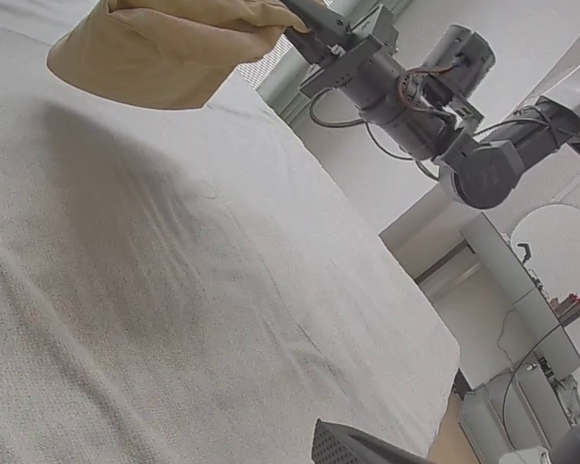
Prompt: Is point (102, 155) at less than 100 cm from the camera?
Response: yep

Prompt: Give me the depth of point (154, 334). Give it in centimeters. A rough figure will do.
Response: approx. 29 cm

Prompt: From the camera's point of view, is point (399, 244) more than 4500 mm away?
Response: nope

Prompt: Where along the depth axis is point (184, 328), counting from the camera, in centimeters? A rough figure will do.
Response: approx. 33 cm

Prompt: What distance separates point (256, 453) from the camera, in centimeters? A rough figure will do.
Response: approx. 30 cm

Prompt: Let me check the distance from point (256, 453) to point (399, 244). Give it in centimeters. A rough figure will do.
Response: approx. 241 cm

